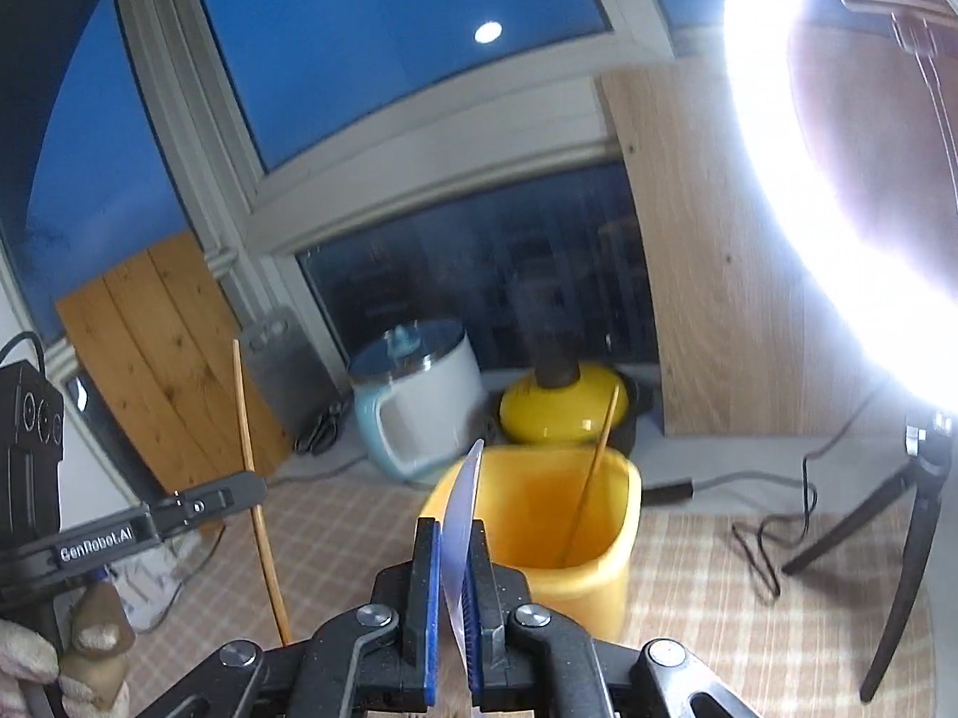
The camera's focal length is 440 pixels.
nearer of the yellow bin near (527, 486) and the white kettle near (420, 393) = yellow bin
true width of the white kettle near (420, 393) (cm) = 17.1
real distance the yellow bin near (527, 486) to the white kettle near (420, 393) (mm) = 226
